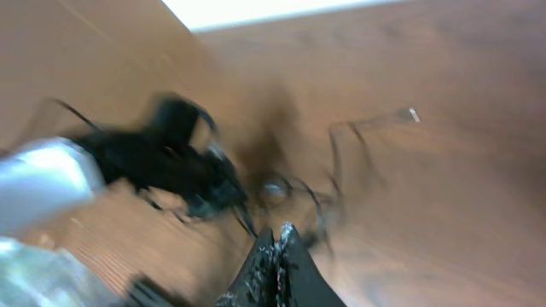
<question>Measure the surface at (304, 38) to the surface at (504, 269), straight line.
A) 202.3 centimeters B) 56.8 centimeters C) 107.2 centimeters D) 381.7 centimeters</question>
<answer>B) 56.8 centimeters</answer>
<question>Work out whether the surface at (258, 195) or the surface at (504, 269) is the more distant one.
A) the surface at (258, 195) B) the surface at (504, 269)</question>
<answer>A) the surface at (258, 195)</answer>
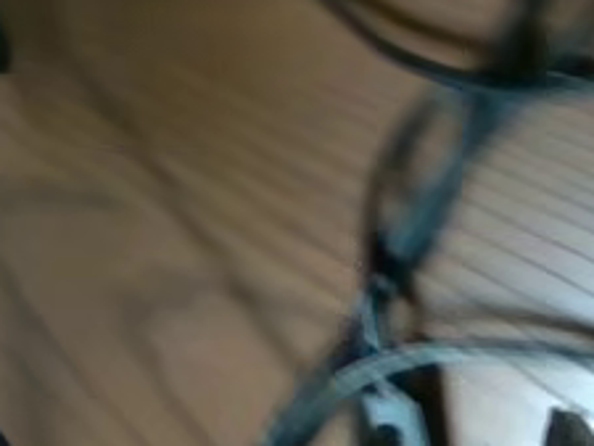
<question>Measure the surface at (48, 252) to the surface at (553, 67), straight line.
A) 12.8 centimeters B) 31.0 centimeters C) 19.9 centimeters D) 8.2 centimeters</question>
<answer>C) 19.9 centimeters</answer>
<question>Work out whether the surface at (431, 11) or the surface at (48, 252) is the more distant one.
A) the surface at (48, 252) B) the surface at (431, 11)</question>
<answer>A) the surface at (48, 252)</answer>
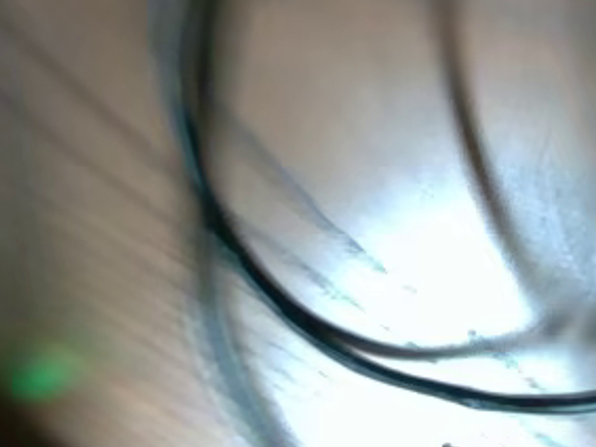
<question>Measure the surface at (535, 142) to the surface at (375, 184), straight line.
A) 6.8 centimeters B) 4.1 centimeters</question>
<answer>B) 4.1 centimeters</answer>
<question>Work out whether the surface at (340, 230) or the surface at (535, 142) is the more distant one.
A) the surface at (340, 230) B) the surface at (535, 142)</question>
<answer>A) the surface at (340, 230)</answer>
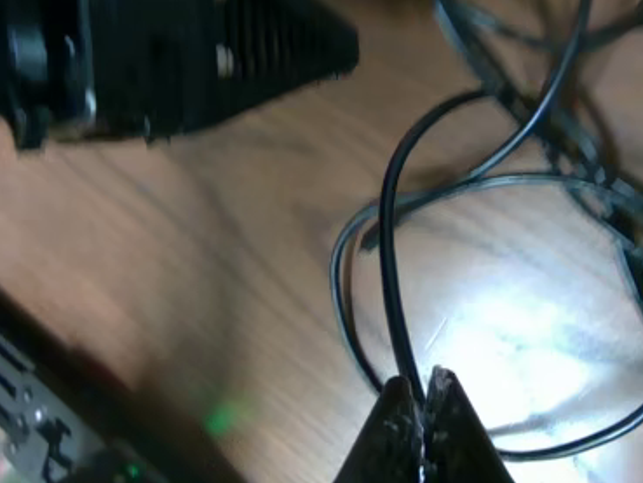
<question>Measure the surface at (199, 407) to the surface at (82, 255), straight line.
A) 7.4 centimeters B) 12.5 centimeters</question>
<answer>B) 12.5 centimeters</answer>
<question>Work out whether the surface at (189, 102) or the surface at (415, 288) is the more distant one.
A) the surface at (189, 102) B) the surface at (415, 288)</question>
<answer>B) the surface at (415, 288)</answer>
